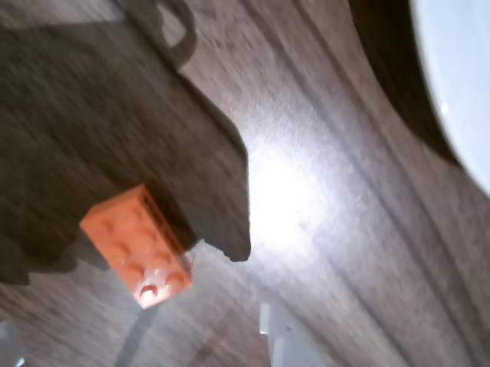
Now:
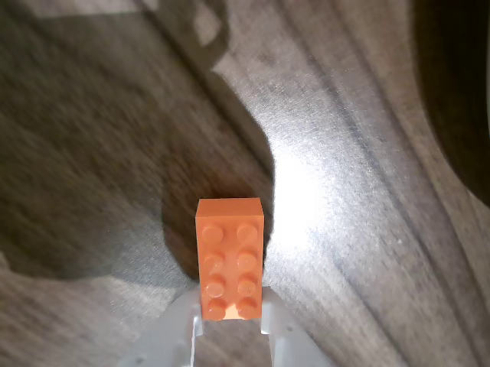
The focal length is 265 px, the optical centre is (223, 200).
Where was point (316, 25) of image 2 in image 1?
out of view
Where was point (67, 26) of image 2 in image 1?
out of view
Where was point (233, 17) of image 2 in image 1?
out of view
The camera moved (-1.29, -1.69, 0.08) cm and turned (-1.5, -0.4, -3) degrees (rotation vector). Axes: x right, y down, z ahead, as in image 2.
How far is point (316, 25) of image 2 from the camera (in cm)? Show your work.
Same point in image 1: out of view, so can't triangulate
Depth ≈ 7.6 cm
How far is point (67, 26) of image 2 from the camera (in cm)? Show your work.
Same point in image 1: out of view, so can't triangulate
Depth ≈ 6.8 cm
